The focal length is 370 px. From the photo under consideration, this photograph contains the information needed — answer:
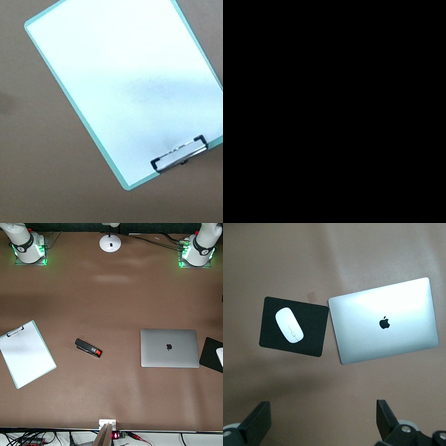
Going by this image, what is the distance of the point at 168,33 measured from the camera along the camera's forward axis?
0.549 meters

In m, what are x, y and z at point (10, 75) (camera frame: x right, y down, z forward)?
(-0.154, -0.058, 0.632)

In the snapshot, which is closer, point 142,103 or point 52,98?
point 142,103

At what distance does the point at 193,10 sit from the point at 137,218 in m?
0.350

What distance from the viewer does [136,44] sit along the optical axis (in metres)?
0.566

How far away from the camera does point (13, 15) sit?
0.610m

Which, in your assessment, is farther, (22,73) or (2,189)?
(2,189)

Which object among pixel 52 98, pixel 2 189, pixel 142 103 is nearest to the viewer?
pixel 142 103

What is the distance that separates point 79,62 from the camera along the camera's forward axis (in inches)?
23.45

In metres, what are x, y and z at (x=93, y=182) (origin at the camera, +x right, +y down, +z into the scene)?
(-0.028, 0.117, 0.634)

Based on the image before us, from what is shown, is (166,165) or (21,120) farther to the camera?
(21,120)

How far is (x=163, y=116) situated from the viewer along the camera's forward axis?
1.892 ft

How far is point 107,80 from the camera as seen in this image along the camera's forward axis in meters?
0.590

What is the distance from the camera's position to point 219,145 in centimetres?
56.3

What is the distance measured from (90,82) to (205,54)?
0.603ft

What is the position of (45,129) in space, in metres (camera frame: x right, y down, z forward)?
(-0.103, 0.029, 0.636)

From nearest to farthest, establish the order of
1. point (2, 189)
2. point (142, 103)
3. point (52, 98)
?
point (142, 103) → point (52, 98) → point (2, 189)

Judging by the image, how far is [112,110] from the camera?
59.7 cm

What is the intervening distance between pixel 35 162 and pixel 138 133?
7.16 inches

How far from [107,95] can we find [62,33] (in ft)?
0.381

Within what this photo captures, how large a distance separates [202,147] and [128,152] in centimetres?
11.9

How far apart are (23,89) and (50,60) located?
0.066m

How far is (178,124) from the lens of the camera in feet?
1.878
